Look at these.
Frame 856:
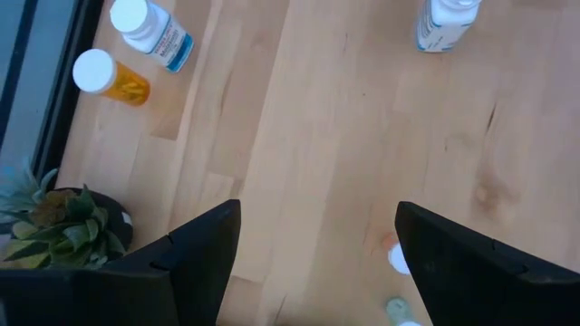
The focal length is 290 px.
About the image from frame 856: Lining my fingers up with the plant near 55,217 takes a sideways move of 221 millimeters to the left.
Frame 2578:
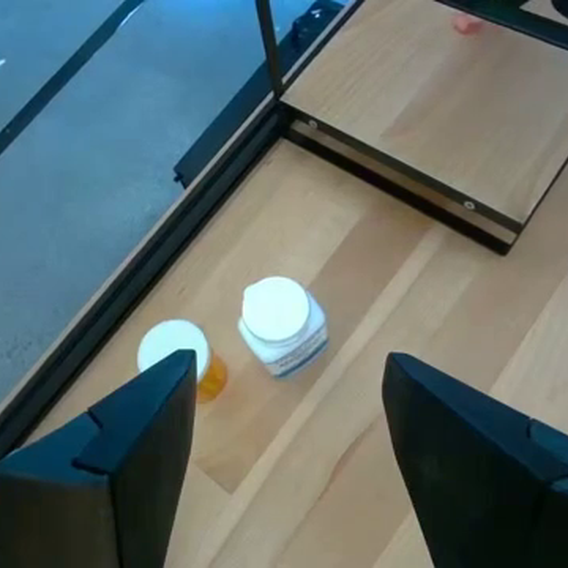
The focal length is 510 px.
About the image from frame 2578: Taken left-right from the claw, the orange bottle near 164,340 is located 61 millimeters to the left.
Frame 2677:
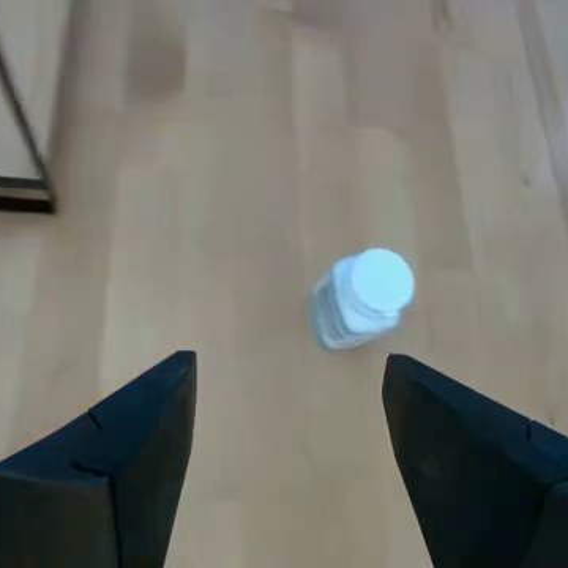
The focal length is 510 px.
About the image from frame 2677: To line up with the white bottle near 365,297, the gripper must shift right.
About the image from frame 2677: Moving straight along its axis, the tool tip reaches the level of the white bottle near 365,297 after 176 millimeters.
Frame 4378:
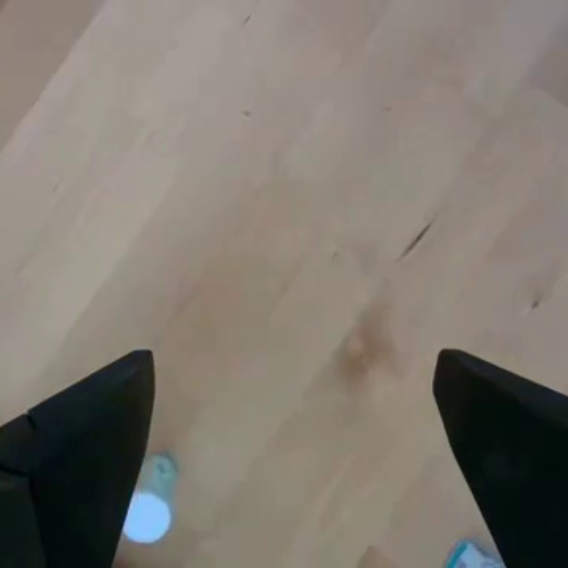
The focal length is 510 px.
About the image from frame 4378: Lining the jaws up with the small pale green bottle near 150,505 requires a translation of 59 millimeters to the left and 136 millimeters down.
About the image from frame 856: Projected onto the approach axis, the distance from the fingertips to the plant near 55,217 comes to 129 millimeters.
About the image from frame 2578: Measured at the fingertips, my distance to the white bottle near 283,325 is 179 millimeters.
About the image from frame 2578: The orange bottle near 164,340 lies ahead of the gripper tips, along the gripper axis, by 189 millimeters.
